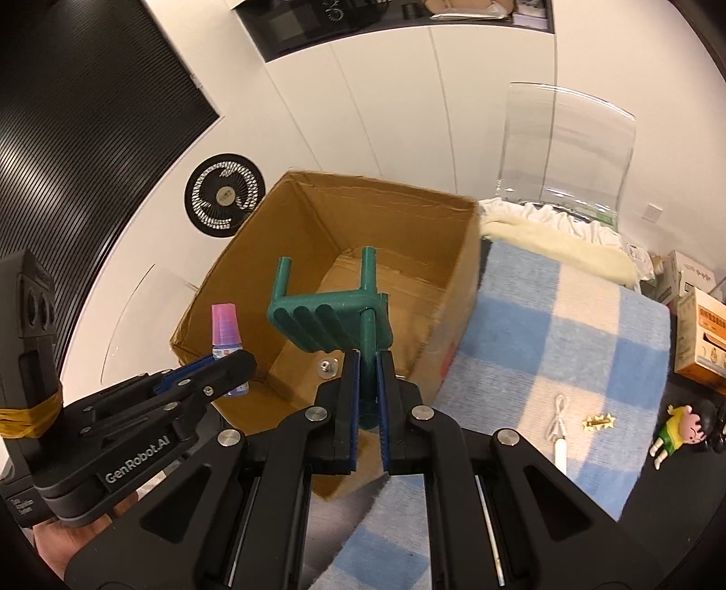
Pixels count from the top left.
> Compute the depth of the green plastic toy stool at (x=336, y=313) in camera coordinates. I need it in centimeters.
It's roughly 14.3 cm from the lens.
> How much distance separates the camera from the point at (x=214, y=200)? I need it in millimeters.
The point at (x=214, y=200) sits about 632 mm away.
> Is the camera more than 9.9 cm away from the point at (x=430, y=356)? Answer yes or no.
Yes
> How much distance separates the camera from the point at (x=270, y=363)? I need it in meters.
Maybe 0.455 m.
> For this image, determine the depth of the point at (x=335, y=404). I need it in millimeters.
87 mm from the camera.
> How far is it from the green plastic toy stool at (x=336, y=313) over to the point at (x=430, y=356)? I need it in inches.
roughly 4.3 in
